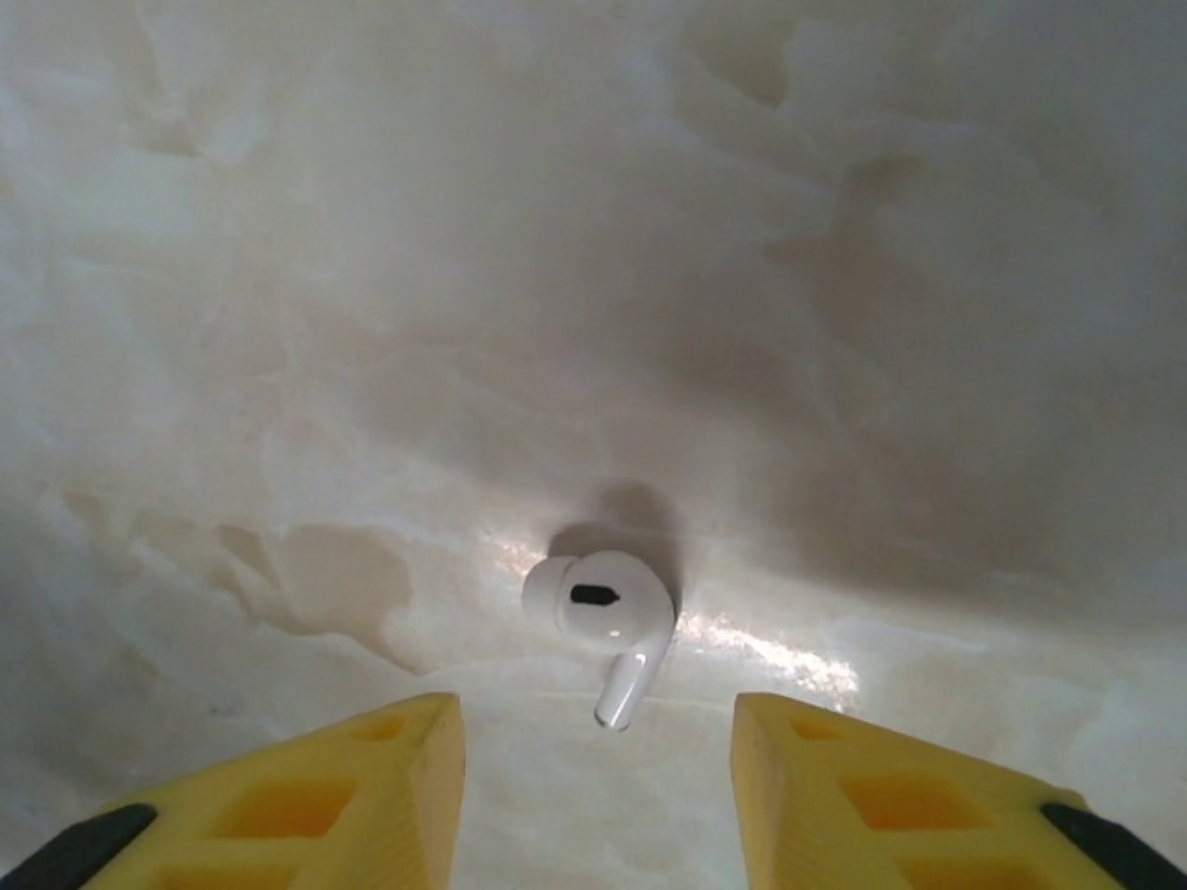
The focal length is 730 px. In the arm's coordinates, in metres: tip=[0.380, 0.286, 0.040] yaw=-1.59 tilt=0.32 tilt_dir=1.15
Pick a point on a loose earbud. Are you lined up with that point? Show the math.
Loose earbud: pixel (599, 618)
Where the gripper would land: (630, 654)
Gap right in the image ≈ -0.005 m
Gap up in the image ≈ 0.006 m
Image right, in the arm's axes = (cos(yaw), sin(yaw)) = (cos(-1.59), sin(-1.59)) = (-0.019, -1.000)
Image up, in the arm's axes = (-sin(yaw), cos(yaw)) = (1.000, -0.019)
Move = gap right × image right + gap up × image up = -0.005 × (-0.019, -1.000) + 0.006 × (1.000, -0.019) = (0.006, 0.005) m
Target = tip + move = (0.380, 0.286) + (0.006, 0.005) = (0.386, 0.291) m
Distance to move = √(0.006² + 0.005²) = 0.008 m
Lined up (within 0.02 m)? 0.008 < 0.02, so yes
